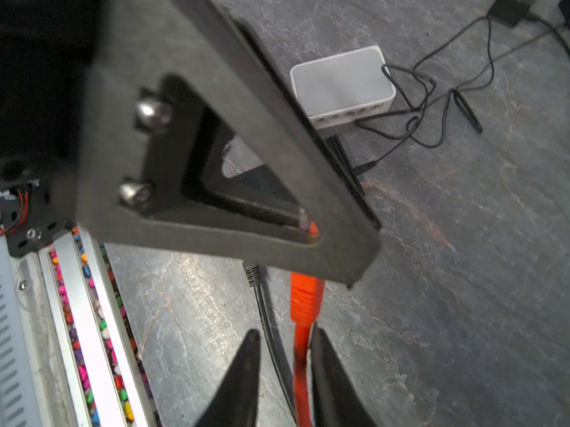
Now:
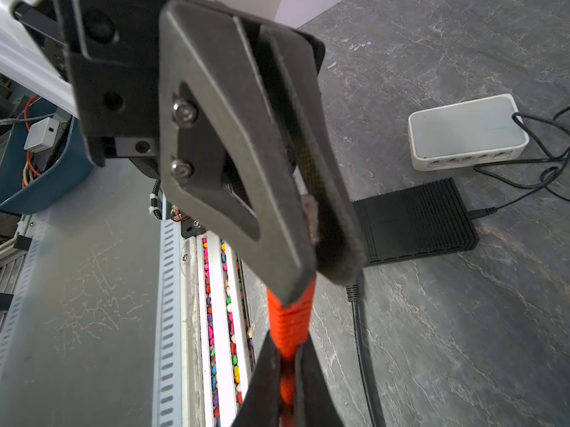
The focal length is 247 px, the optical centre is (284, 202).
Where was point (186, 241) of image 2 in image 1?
[22, 261]
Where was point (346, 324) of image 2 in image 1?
[251, 311]
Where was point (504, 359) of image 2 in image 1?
[392, 299]
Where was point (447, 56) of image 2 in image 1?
[321, 5]
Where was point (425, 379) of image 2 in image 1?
[332, 341]
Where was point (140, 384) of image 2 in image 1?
out of view
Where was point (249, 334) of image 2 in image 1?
[139, 357]
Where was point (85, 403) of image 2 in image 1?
out of view
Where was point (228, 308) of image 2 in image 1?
[104, 334]
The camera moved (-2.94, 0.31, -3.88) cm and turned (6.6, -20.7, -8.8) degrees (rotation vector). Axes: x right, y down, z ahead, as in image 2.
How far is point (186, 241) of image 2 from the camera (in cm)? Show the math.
In image 1: (22, 261)
Lens distortion: small
Without the rotation = (22, 261) rotated by (-6.6, 20.7, 8.8) degrees = (154, 247)
Parallax in x = 154 − 186 = -32 px
Pixels from centre = 154 − 284 = -130 px
Depth = (focal length × move right − pixels from centre × move ahead) ÷ parallax = (247 × (-2.94) − (-130) × (-3.88)) ÷ (-32) = (-726.18 − 504.4) ÷ (-32) = -1230.58 ÷ (-32) = 38.5 cm
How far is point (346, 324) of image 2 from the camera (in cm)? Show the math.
In image 1: (251, 311)
Lens distortion: small, but non-square pixels can throw off triangulation
Estimated depth ≈ 25.9 cm
